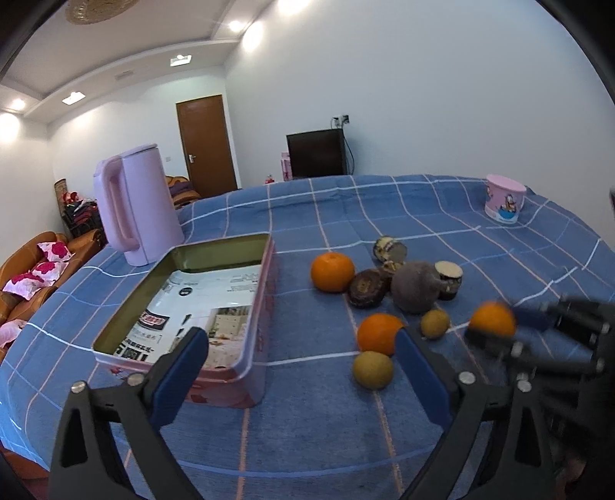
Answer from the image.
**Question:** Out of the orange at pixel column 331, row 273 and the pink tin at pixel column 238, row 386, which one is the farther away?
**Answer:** The more distant is the orange.

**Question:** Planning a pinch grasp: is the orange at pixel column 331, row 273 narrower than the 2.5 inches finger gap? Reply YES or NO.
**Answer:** YES

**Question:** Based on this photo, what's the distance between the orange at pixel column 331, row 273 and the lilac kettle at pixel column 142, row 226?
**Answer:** About 13.3 inches apart.

